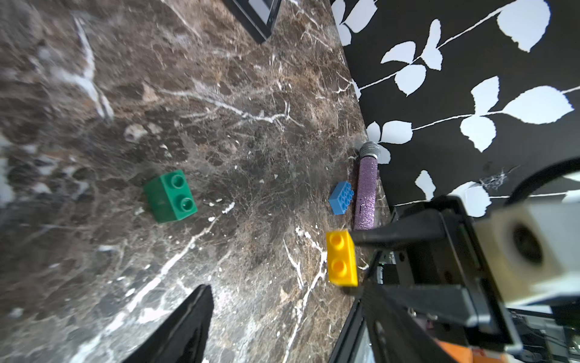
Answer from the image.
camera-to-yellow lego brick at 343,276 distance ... 138 mm
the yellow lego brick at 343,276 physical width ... 19 mm
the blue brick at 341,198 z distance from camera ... 368 mm
